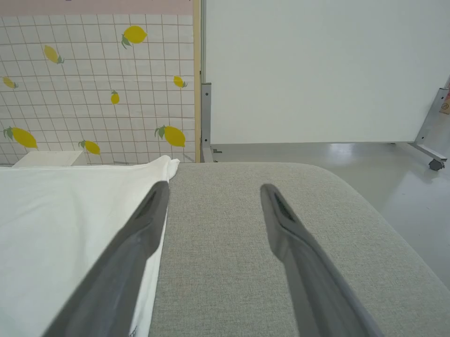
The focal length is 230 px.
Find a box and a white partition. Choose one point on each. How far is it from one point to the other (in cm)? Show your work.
Box: pixel (48, 158), depth ≈ 88.4 cm
White partition: pixel (328, 69), depth ≈ 96.7 cm
Difference across the image ≈ 118.6 cm
Depth difference = 96.7 - 88.4 = 8.3 cm
Total distance = √(difference across the image² + depth difference²) = √(118.6² + 8.3²) = 118.9 cm
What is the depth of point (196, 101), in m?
0.851
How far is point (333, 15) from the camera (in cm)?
86.1
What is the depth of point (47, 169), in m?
0.421
